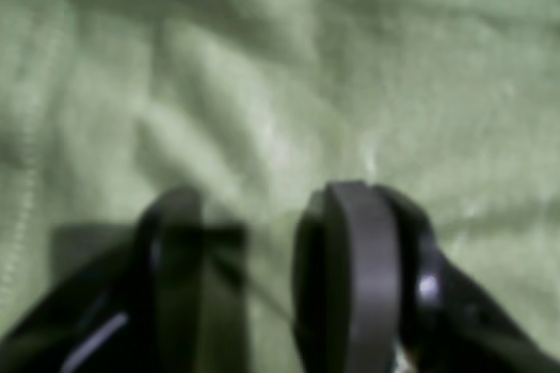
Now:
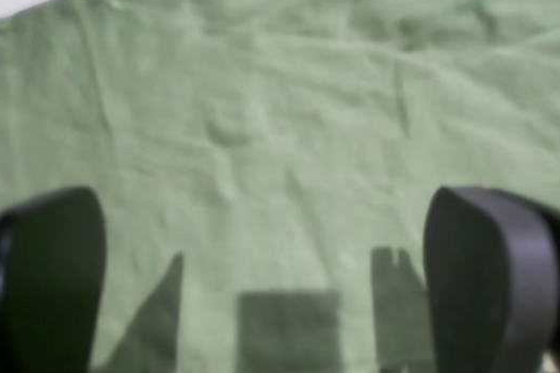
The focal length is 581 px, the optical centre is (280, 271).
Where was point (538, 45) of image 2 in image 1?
out of view
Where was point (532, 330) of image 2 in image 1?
on the gripper
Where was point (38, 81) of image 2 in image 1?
out of view
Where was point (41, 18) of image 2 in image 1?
out of view
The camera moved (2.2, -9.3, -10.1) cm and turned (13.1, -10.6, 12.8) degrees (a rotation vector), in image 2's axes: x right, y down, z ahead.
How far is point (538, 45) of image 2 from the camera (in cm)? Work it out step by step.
In image 1: out of view, so can't triangulate
Depth ≈ 20.8 cm
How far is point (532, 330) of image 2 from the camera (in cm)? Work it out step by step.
In image 1: it moves with the camera, so can't triangulate
Depth ≈ 7.3 cm
